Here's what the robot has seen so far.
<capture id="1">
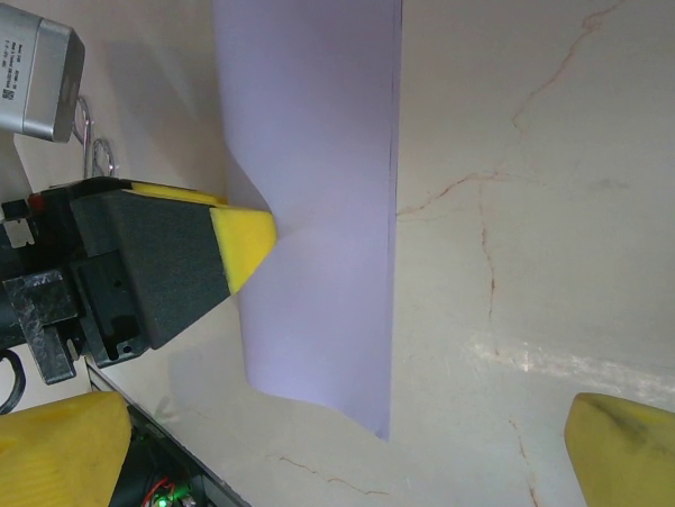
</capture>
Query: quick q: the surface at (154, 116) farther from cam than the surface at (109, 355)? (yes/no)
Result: Yes.
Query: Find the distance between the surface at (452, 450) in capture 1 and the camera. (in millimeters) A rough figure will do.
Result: The surface at (452, 450) in capture 1 sits about 168 mm away.
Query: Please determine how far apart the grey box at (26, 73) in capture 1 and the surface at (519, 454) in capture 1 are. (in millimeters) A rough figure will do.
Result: roughly 224 mm
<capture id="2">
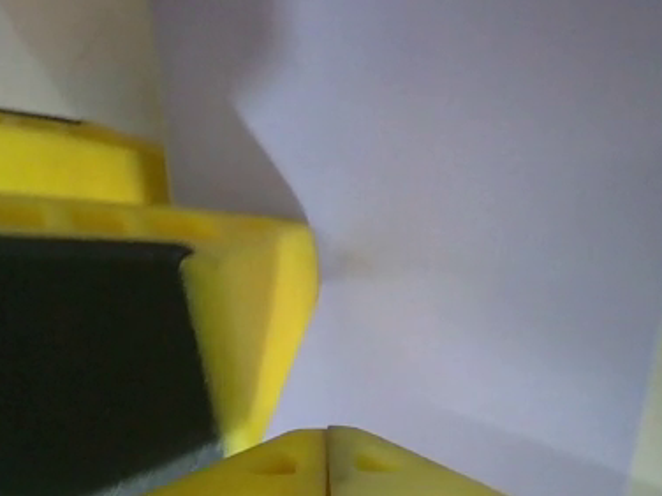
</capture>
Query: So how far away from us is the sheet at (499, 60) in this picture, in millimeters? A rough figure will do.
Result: 94 mm, roughly.
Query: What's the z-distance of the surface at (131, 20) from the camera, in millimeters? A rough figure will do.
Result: 162 mm or so.
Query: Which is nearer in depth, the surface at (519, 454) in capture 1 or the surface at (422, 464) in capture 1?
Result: The surface at (519, 454) in capture 1 sits closer.
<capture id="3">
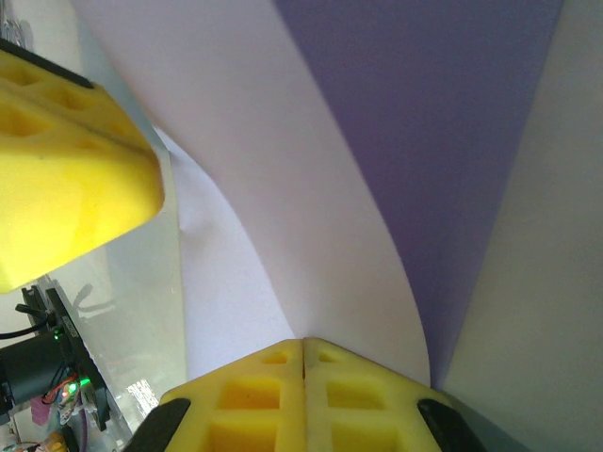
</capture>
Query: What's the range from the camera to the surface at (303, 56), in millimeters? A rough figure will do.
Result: Roughly 75 mm from the viewpoint.
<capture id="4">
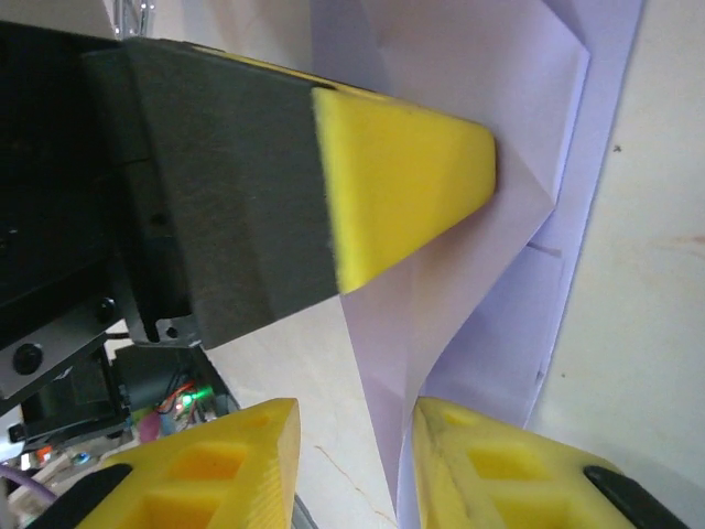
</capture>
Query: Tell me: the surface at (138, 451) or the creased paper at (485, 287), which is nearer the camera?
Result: It's the surface at (138, 451).
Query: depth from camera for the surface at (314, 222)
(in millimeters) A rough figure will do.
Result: 73 mm, roughly.
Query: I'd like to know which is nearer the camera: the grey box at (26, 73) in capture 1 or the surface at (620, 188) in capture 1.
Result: The surface at (620, 188) in capture 1 sits closer.
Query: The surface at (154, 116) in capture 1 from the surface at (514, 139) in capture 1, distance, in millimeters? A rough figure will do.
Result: They're about 265 mm apart.
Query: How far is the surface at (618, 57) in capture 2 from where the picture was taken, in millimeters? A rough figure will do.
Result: The camera is 82 mm from the surface at (618, 57) in capture 2.
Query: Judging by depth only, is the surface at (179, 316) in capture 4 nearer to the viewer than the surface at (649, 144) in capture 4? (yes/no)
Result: No.
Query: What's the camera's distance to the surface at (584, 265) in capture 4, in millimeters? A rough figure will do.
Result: It's about 81 mm away.
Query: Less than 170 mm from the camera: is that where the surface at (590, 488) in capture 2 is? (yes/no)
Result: Yes.
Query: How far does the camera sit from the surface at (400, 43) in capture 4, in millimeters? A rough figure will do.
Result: 106 mm or so.
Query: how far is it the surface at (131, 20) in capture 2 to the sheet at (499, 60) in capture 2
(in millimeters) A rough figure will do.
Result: Estimated: 102 mm.
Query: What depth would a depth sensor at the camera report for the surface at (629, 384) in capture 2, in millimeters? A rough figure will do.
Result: Around 95 mm.
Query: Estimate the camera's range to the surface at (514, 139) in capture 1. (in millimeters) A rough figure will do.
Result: The depth is 126 mm.
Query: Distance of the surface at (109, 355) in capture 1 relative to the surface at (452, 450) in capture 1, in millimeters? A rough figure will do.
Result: Just about 135 mm.
